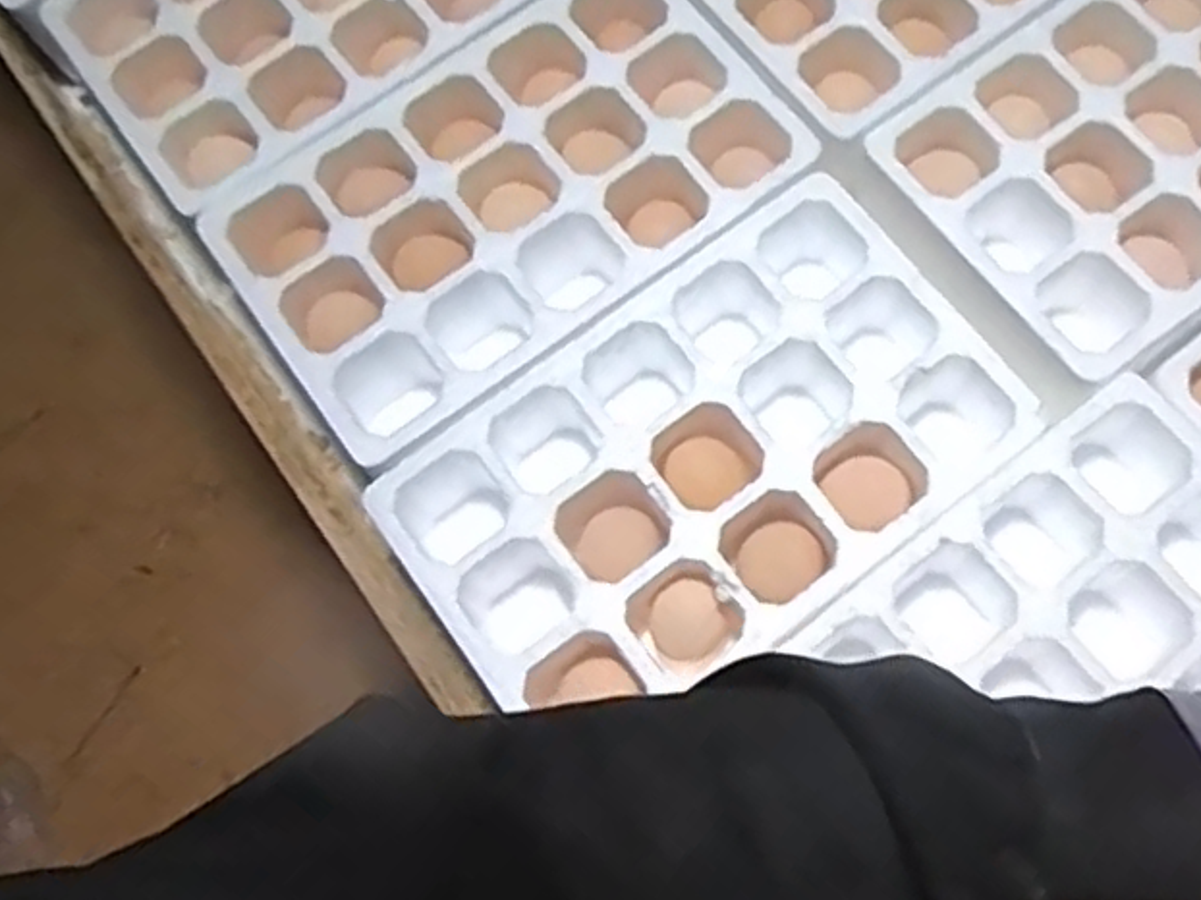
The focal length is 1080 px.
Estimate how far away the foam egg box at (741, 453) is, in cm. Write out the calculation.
Edge pixels: (458, 646), (939, 298)
Real span ≈ 30.6 cm
Apparent span = √((939 − 458)² + (646 − 298)²) = 594 px
Distance from the camera = focal length × real span / apparent span = 1080 × 30.6 / 594 = 55.6 cm
